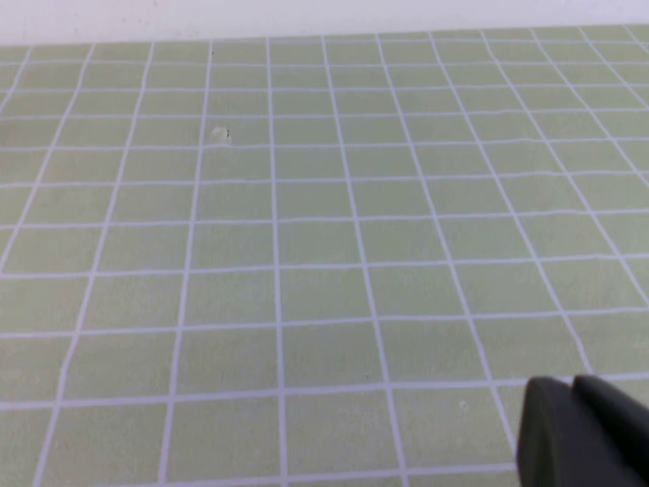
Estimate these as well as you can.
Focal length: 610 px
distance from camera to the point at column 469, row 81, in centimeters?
50.6 centimeters
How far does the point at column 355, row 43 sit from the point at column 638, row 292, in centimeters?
33.0 centimeters
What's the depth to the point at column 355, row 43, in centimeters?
54.9 centimeters
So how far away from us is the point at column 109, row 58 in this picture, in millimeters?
506 millimeters
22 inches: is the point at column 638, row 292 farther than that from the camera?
no
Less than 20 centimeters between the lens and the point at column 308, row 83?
no
